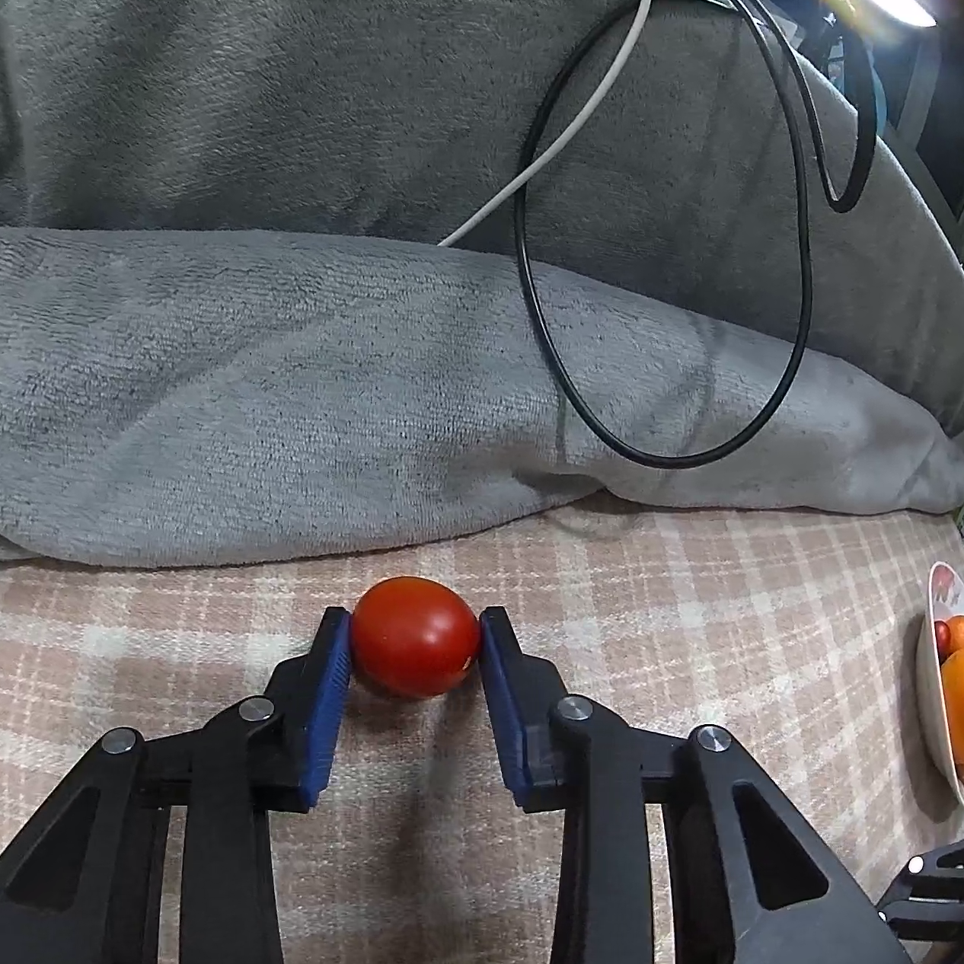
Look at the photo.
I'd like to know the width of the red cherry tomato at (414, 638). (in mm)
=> 31
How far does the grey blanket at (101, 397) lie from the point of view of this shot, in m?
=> 0.104
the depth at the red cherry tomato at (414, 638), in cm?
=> 10.3
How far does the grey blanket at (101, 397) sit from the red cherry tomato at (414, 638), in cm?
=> 10.3
